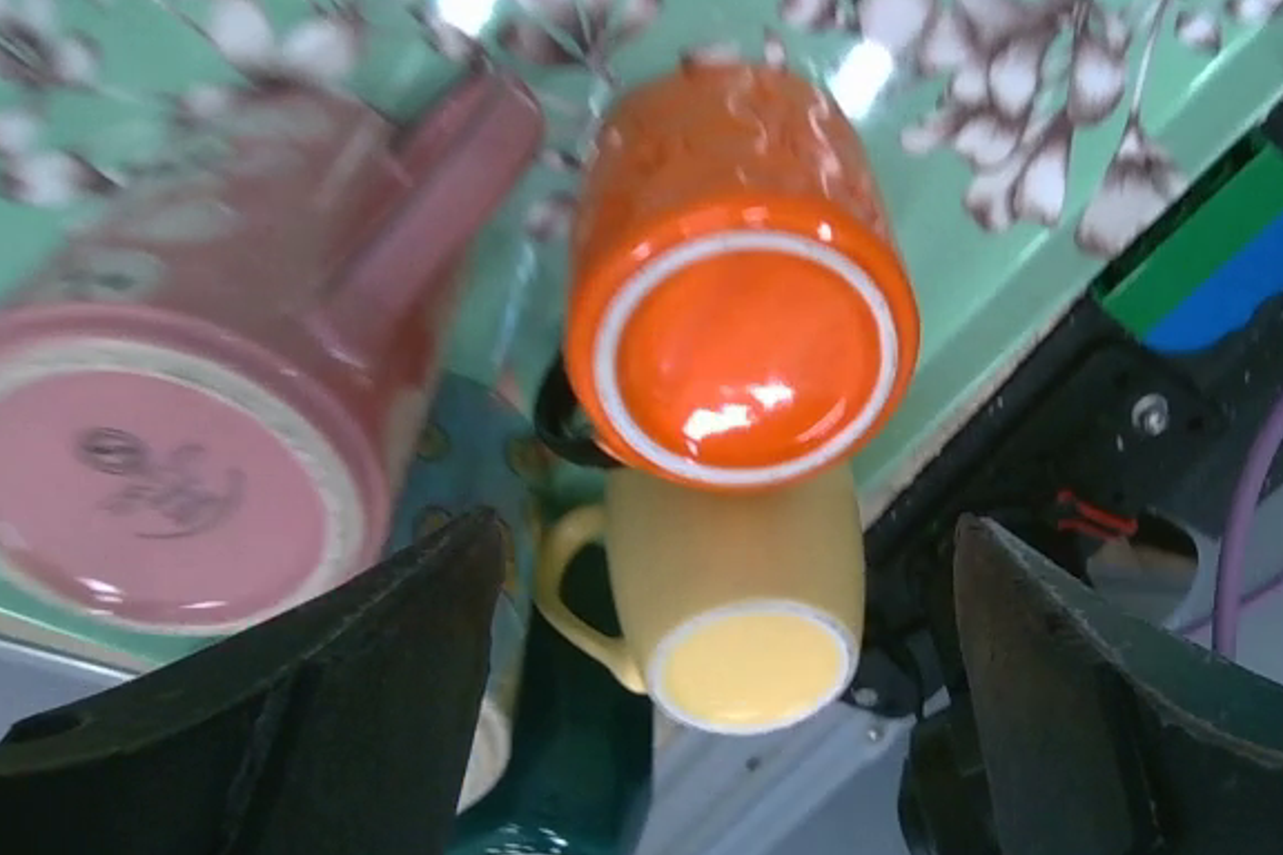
Input: If the pale mug at (733, 566) were mistakenly moved to exactly where the pink mug at (170, 413) is, would it shift to the left or right?
Output: left
Input: Left or right: which direction should I push the pink mug at (170, 413) to widen its gap from the photo's centre line?
Output: left
